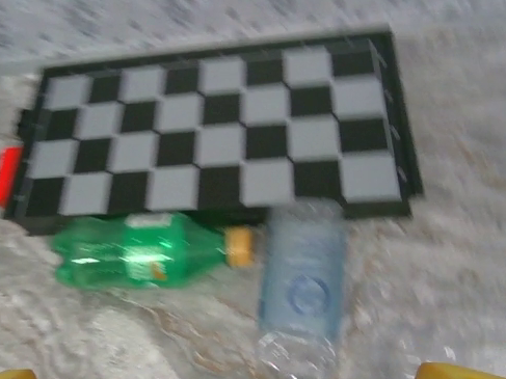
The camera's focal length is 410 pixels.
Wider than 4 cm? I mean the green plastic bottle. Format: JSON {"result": true}
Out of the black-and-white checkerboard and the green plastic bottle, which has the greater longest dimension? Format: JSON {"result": "black-and-white checkerboard"}
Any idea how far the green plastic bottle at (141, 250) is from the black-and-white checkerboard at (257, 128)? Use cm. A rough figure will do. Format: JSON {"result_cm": 15}
